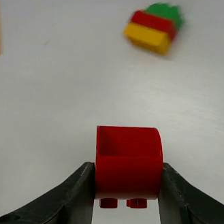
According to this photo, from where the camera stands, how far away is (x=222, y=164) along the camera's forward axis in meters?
0.311

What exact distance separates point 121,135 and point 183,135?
22.0cm

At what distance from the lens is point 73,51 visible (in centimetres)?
46.7

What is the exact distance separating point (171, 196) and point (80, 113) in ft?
1.117

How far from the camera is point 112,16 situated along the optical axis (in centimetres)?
44.9

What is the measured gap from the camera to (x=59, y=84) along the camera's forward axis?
46.1 cm

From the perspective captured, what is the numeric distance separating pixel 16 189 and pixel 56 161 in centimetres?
9.1

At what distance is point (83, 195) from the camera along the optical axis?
10.8cm

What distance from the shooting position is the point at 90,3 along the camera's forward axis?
48.0 centimetres

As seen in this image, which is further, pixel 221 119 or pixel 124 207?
pixel 124 207

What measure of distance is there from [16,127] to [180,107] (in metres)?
0.291

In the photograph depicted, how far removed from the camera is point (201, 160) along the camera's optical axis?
0.323m

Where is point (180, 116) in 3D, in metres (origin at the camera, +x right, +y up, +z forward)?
(0.090, -0.006, 0.351)

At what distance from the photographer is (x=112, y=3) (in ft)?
1.498

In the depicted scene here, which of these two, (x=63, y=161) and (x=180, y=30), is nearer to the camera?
(x=180, y=30)

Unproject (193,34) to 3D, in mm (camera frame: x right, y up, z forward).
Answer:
(114, 107, 374)

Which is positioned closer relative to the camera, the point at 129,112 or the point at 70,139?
the point at 129,112
